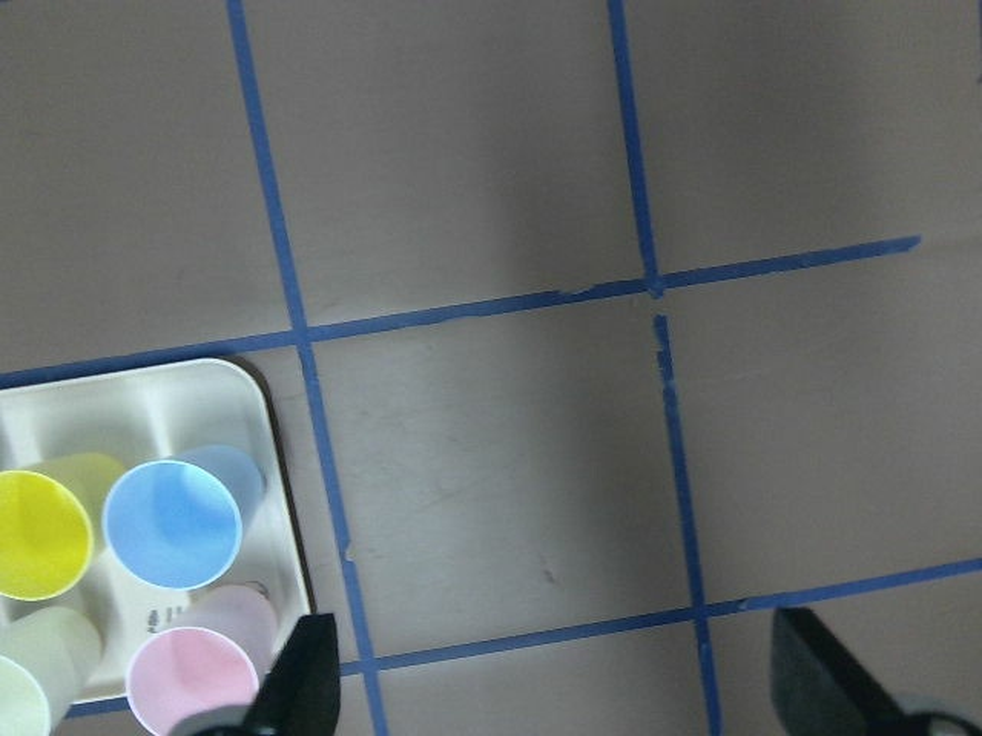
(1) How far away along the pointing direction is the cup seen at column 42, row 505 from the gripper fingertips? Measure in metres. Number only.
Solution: 0.291
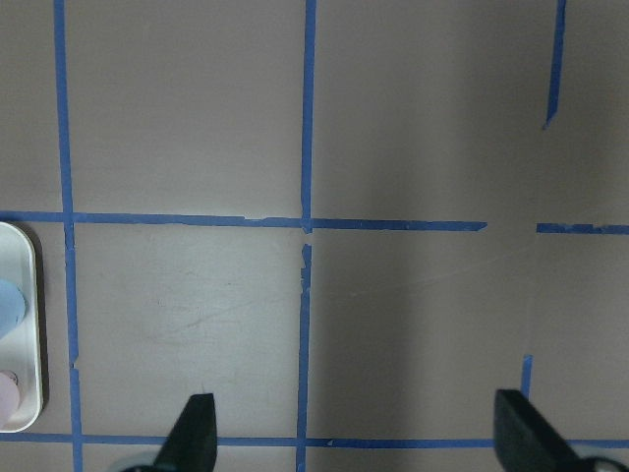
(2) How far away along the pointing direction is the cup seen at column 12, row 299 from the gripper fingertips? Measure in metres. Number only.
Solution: 0.283
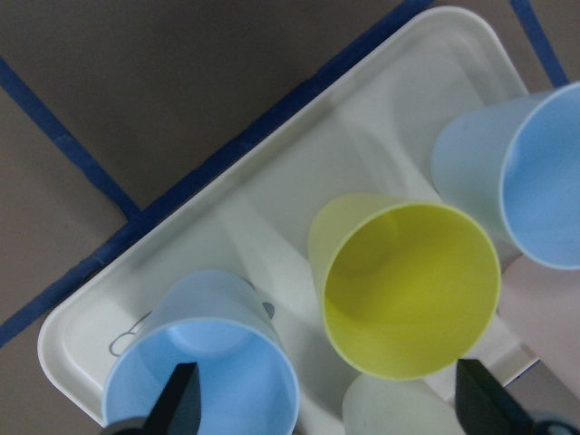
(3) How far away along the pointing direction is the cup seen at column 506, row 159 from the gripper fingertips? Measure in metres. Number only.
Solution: 0.008
